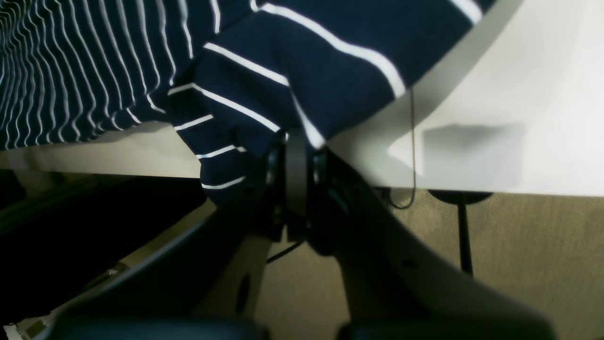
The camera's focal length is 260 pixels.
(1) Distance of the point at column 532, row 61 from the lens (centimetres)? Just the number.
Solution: 11.4
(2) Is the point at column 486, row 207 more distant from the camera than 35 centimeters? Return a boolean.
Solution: True
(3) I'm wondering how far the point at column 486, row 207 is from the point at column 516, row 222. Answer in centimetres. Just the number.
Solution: 9.6
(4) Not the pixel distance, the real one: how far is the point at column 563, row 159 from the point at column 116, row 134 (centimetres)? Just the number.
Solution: 37.2
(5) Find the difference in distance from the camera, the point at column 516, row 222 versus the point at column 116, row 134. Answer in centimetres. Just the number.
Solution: 53.4
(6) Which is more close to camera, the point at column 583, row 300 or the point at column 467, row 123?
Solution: point at column 467, row 123
